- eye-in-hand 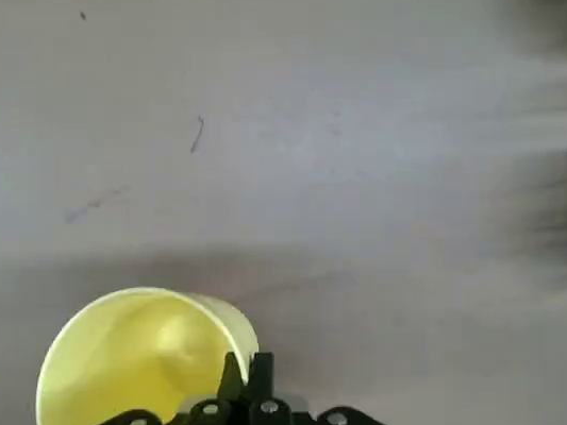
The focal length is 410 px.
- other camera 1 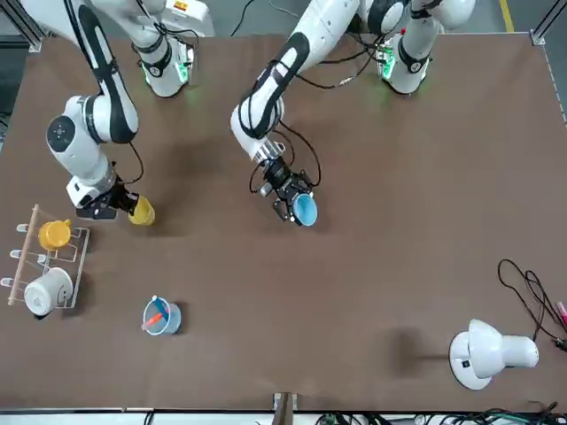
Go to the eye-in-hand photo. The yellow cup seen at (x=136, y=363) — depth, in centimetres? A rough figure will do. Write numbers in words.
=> nineteen centimetres
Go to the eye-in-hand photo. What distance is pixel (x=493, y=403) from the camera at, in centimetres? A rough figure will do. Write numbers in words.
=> twenty-five centimetres
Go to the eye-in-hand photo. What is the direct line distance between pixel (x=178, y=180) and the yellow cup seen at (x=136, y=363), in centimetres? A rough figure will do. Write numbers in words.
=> eleven centimetres
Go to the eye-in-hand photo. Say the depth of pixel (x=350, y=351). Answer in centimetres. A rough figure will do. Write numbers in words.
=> twenty-five centimetres
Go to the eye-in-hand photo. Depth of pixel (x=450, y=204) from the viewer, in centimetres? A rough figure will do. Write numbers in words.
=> twenty-five centimetres
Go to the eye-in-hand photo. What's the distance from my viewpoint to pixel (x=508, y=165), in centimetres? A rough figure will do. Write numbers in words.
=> twenty-five centimetres
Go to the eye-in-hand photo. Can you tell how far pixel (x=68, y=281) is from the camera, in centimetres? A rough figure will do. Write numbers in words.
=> twenty-five centimetres
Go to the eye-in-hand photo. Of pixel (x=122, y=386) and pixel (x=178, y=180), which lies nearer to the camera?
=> pixel (x=122, y=386)
